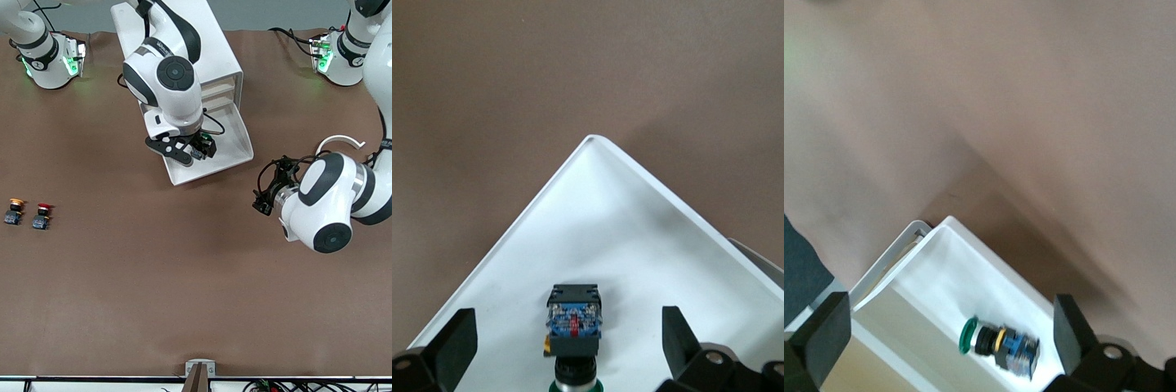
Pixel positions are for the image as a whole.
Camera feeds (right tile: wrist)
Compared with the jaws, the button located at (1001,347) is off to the right.
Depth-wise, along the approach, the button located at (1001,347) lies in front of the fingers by 207mm.
